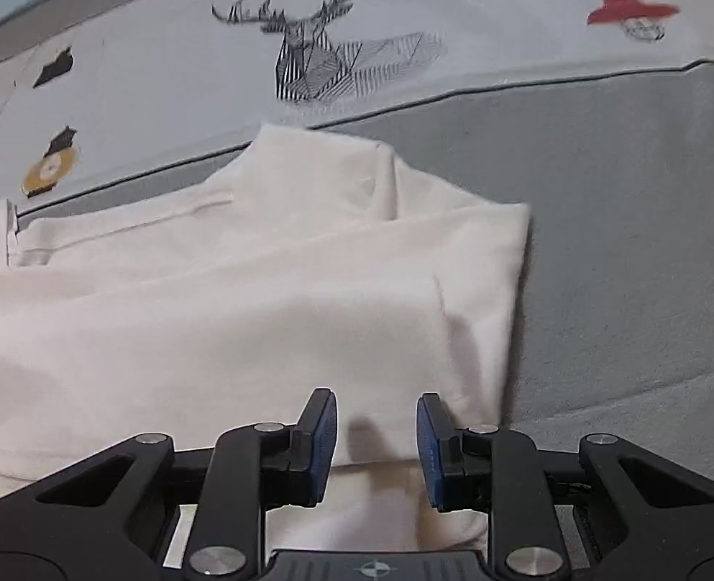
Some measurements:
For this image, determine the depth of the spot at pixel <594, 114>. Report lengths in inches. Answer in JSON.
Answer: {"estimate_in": 11.3}
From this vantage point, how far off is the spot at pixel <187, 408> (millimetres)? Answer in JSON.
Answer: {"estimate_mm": 188}
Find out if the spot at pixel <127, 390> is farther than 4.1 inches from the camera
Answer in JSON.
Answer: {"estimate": true}
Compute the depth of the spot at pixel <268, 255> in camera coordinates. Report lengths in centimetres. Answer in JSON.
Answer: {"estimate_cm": 26.3}
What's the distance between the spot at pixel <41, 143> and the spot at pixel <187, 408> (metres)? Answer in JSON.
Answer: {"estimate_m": 0.376}
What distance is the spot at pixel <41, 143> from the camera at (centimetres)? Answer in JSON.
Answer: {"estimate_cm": 42.5}
